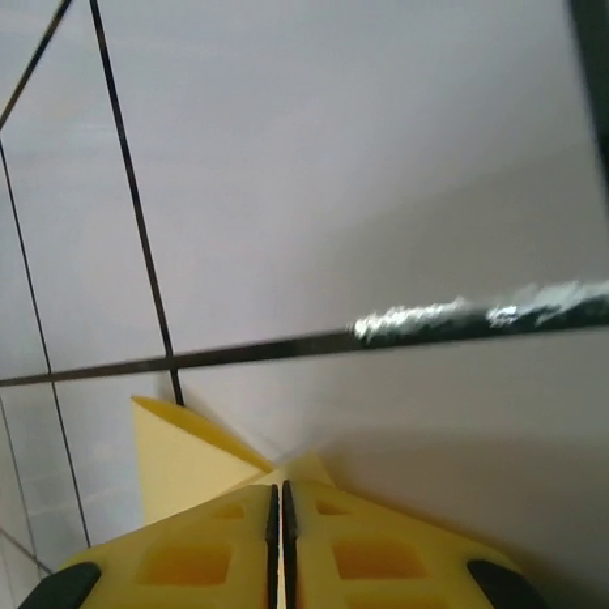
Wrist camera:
the paper @ (182,458) L-R distance from jaws (millimetres; positive means right):
-24
the paper @ (182,458) depth (from camera) (millimetres):
124
